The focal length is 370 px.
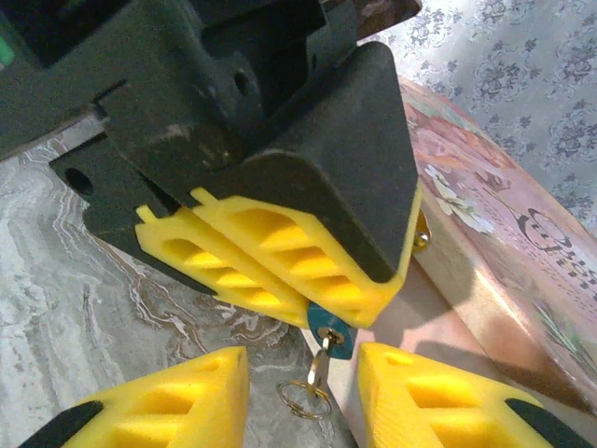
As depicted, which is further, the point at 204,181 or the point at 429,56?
the point at 429,56

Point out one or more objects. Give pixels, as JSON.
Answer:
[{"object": "key", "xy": [317, 367]}]

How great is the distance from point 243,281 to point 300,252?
0.018 meters

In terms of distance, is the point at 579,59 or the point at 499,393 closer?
the point at 499,393

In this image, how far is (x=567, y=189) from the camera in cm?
42.2

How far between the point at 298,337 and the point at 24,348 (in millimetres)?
106

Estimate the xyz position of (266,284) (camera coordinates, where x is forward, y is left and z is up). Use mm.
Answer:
(84, 8, -14)

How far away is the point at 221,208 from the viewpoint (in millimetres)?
62

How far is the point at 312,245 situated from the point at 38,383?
10.8 centimetres

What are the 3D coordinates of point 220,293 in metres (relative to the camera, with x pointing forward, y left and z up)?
(0.090, 0.020, -0.017)

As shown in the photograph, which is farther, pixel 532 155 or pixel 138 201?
pixel 532 155

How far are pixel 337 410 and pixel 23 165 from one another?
17.8 centimetres

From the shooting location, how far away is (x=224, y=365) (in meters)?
0.079

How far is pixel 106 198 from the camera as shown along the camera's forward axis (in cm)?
6.8

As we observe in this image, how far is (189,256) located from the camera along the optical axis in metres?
0.082

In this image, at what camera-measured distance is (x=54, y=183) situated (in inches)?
6.52

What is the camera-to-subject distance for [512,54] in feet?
1.336

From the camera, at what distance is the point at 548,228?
178mm
